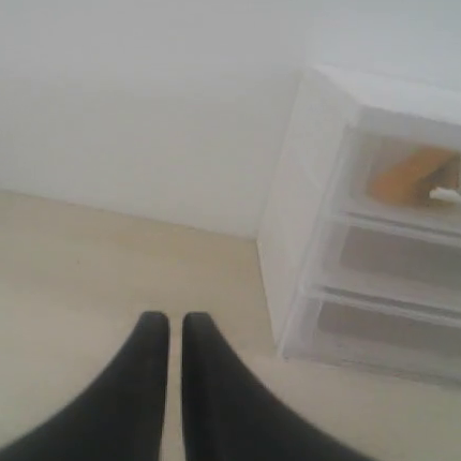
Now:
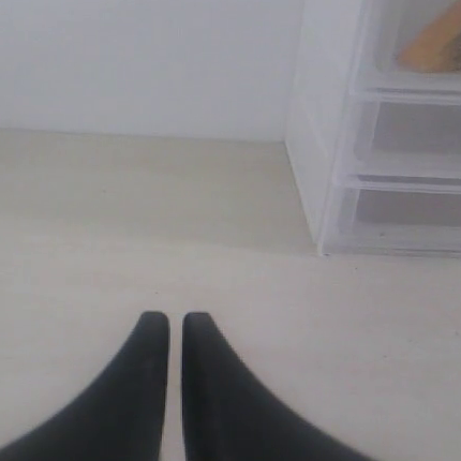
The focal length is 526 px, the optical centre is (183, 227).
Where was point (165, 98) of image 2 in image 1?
[150, 182]
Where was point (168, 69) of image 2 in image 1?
[158, 156]
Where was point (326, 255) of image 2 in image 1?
[285, 359]
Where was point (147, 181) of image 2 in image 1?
[121, 259]
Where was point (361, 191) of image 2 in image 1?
[324, 302]
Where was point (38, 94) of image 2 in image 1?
[28, 160]
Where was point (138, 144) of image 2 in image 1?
[118, 220]
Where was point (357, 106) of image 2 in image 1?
[329, 225]
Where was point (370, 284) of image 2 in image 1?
[324, 394]
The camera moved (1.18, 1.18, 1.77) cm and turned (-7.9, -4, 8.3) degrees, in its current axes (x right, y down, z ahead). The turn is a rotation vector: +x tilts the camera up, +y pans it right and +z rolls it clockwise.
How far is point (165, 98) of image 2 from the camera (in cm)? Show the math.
Same point in image 1: (150, 182)
Lens distortion: small
Without the rotation = (150, 182) rotated by (7.9, 4, -8.3) degrees = (175, 111)
Disparity in y = 111 - 98 = 13 px
Pixels from centre = 111 - 227 = -116 px
Depth = (focal length × move down - pixels from centre × move ahead) / disparity = (526 × 1.18 - (-116) × 1.77) / 13 = (620.68 - (-205.32)) / 13 = 826 / 13 = 63.5 cm
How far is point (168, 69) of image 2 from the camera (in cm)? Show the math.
Same point in image 1: (158, 156)
Lens distortion: small
Without the rotation = (158, 156) rotated by (7.9, 4, -8.3) degrees = (179, 83)
Disparity in y = 83 - 69 = 14 px
Pixels from centre = 83 - 227 = -144 px
Depth = (focal length × move down - pixels from centre × move ahead) / disparity = (526 × 1.18 - (-144) × 1.77) / 14 = (620.68 - (-254.88)) / 14 = 875.56 / 14 = 62.5 cm
